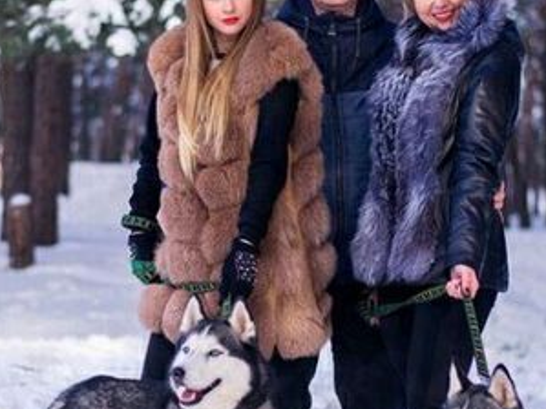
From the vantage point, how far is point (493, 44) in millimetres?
4307

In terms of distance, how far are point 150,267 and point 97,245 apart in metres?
13.0

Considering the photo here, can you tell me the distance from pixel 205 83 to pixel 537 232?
21.7 meters

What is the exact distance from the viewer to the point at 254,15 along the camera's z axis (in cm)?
460

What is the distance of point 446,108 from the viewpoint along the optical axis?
171 inches

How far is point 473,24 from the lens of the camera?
4.37m

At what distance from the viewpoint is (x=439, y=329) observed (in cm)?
448

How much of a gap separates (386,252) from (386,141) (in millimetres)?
403

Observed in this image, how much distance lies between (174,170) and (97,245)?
1317cm

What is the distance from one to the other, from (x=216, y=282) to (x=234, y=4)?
1004 millimetres

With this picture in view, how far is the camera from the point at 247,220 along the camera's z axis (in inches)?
177

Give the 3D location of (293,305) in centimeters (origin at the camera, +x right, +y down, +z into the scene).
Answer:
(7, 37, 468)

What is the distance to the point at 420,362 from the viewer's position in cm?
450

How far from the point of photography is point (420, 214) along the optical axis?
4.42 metres

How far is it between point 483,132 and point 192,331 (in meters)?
1.17

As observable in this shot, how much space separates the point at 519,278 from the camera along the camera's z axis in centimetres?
1665

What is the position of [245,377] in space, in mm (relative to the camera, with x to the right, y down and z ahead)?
(-91, 566, 4154)

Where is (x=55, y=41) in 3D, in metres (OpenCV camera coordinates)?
(-2.28, -1.71, 13.26)
